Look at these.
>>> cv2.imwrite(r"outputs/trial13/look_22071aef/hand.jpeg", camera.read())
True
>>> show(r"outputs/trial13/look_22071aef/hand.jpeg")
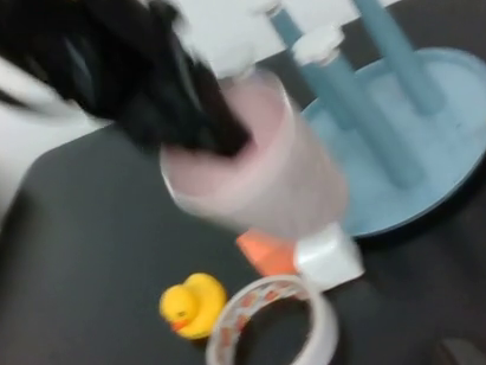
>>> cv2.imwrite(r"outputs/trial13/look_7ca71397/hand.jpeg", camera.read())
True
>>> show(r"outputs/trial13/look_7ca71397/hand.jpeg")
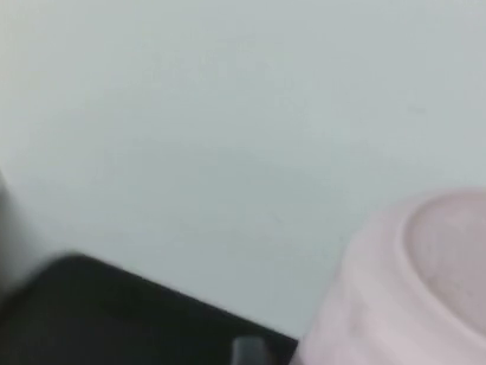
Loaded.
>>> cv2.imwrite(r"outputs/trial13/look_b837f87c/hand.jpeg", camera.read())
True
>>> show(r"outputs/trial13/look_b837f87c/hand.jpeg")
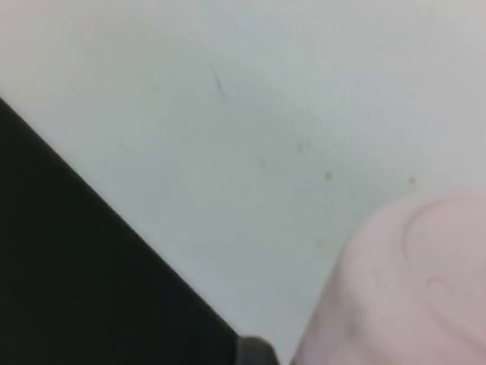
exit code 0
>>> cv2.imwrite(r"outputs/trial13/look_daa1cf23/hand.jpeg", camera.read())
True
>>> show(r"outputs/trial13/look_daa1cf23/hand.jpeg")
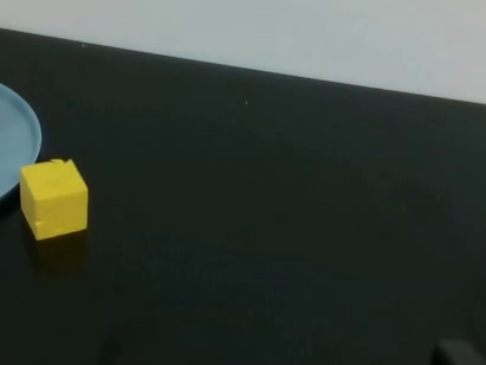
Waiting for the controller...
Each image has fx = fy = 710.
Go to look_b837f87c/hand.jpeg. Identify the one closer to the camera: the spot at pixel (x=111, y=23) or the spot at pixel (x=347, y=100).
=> spot at pixel (x=347, y=100)
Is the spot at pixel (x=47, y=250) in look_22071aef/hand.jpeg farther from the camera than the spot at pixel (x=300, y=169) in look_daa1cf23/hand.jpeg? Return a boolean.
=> True
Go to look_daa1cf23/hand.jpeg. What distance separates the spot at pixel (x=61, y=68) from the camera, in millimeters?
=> 494
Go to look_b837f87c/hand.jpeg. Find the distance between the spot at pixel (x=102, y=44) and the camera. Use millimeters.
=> 351
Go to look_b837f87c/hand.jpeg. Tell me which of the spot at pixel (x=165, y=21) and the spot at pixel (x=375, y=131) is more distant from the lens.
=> spot at pixel (x=165, y=21)
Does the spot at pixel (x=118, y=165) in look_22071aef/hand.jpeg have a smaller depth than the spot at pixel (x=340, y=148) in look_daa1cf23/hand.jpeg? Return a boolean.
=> False
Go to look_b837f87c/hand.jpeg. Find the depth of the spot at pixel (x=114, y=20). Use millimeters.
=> 340
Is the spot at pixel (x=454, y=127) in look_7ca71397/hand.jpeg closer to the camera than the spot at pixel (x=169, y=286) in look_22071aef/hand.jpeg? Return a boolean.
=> True
